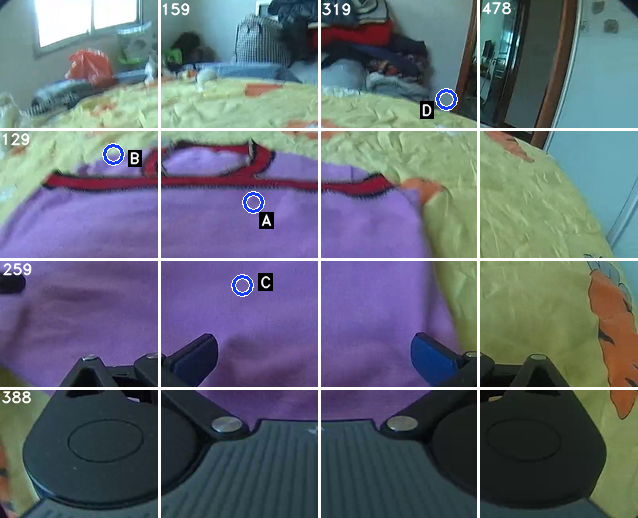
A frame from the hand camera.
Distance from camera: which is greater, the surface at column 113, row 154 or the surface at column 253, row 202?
That's the surface at column 113, row 154.

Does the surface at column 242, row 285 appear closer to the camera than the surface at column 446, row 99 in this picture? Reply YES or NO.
YES.

